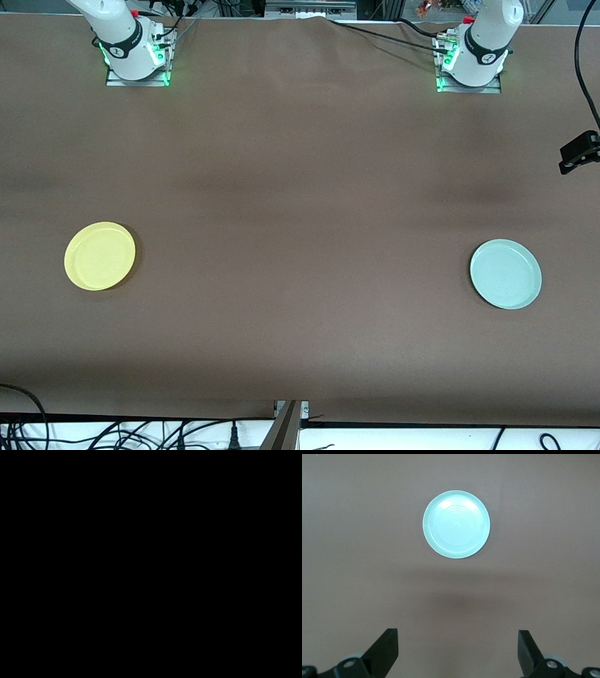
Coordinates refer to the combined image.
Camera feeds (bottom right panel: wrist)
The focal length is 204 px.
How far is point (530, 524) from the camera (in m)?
0.573
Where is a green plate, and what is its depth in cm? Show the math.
Location: (456, 524)
Edge pixels: (456, 490), (456, 559)
Apparent size = 559 - 490 = 69 px
True size ~ 19.0 cm
Distance = focal length * true size / apparent size = 204 * 19.0 / 69 = 56.2 cm
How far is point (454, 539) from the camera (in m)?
0.579
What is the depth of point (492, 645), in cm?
62.5
